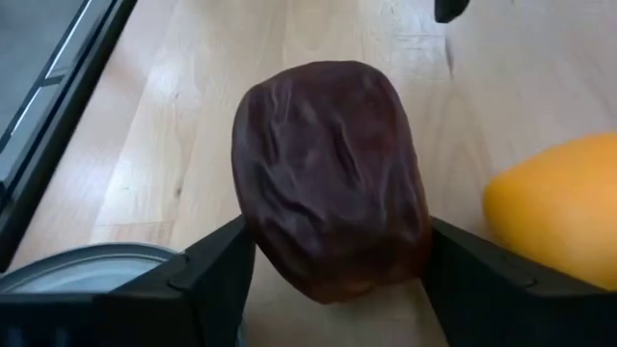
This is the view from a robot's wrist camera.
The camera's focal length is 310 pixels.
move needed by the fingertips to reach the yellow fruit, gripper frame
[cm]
Move the gripper 4.7 cm right, 2.4 cm up and 2.9 cm back.

